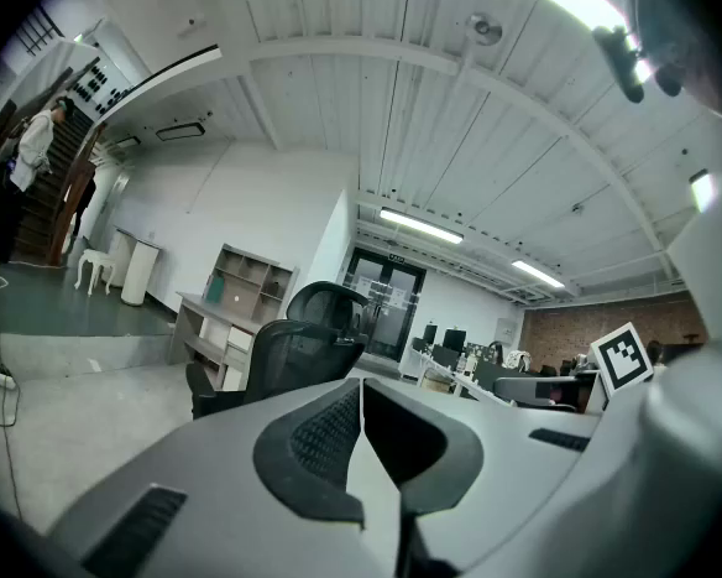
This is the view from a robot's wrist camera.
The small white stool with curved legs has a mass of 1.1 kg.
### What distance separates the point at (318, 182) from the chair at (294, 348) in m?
2.03 meters

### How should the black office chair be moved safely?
It should be pushed slowly by its backrest or armrests, with the path kept clear of cables and people.

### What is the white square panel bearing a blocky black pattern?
A fiducial marker

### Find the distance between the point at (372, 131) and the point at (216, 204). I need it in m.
2.06 meters

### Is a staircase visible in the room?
Yes, a staircase is visible on the left side of the room.

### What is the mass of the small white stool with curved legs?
The small white stool has a mass of 1.1 kg.

